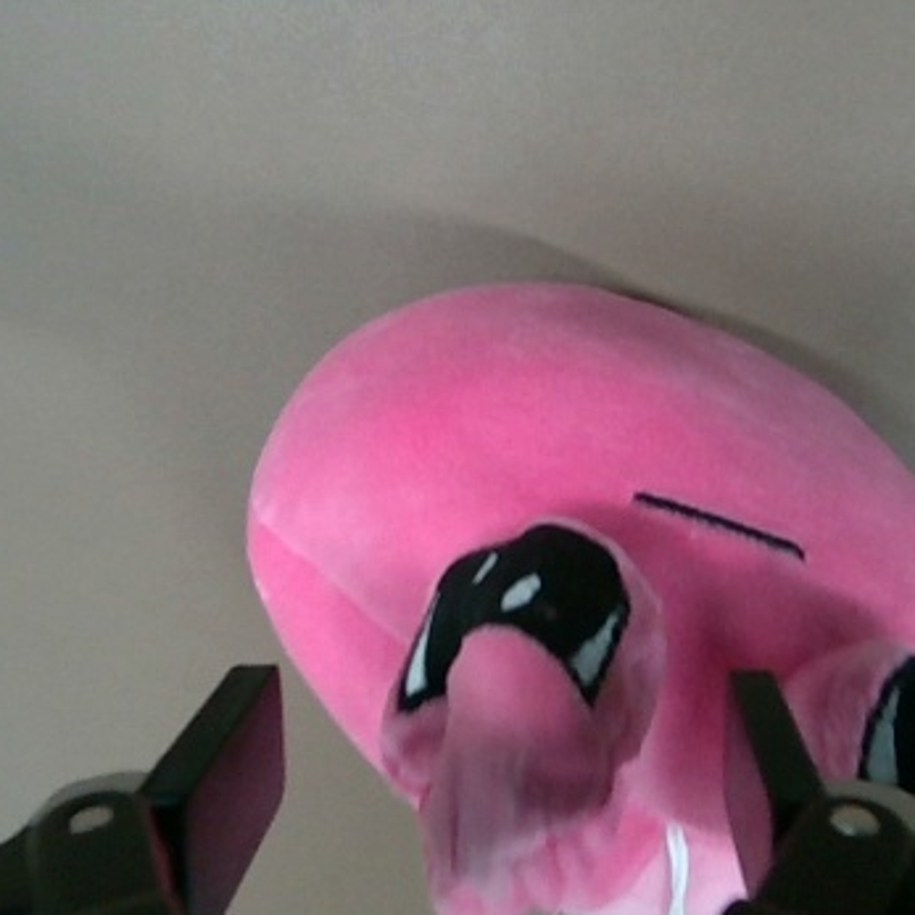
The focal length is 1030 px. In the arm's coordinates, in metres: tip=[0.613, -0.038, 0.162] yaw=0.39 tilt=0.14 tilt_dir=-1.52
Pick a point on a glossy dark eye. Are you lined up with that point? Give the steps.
Glossy dark eye: at (523, 613)
Going straight down, the gripper lands at: (500, 748)
Error right in the picture ≈ 0.006 m
Error up in the picture ≈ 0.028 m
Picture right, in the arm's axes = (cos(yaw), sin(yaw)) = (cos(0.39), sin(0.39)) = (0.925, 0.380)
Picture up, in the arm's axes = (-sin(yaw), cos(yaw)) = (-0.380, 0.925)
Move = error right × picture right + error up × picture up = 0.006 × (0.925, 0.380) + 0.028 × (-0.380, 0.925) = (-0.005, 0.028) m
Target = tip + move = (0.613, -0.038) + (-0.005, 0.028) = (0.608, -0.010) m
Distance to move = √((-0.005)² + 0.028²) = 0.028 m
Lined up (within 0.02 m)? 0.028 ≥ 0.02, so no
